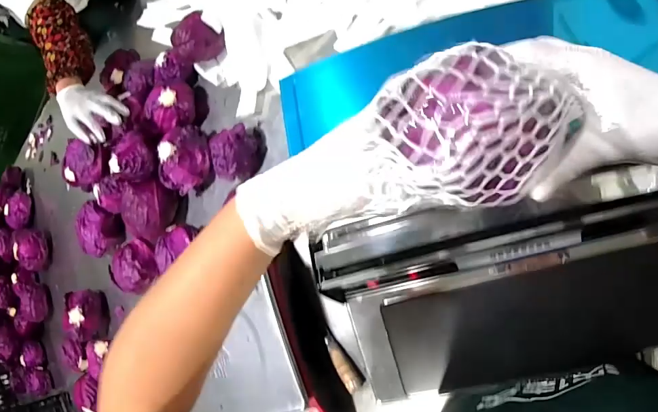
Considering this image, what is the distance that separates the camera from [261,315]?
0.578 meters

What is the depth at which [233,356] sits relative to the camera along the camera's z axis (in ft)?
1.941

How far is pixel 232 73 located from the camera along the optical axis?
2.495 ft

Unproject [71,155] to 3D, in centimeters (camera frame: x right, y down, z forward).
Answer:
(-53.9, -12.6, 74.3)

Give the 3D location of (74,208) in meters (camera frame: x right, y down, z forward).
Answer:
(-0.731, -0.030, 1.028)

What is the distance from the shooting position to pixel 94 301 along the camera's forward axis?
85.3 cm

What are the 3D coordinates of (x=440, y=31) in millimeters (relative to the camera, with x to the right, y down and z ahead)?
(121, -216, 463)

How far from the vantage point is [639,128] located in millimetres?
181

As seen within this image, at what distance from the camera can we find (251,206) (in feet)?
0.836

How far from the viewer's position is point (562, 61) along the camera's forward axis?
0.211 metres

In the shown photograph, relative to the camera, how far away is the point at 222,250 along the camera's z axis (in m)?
0.256

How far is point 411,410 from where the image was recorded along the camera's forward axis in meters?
0.618
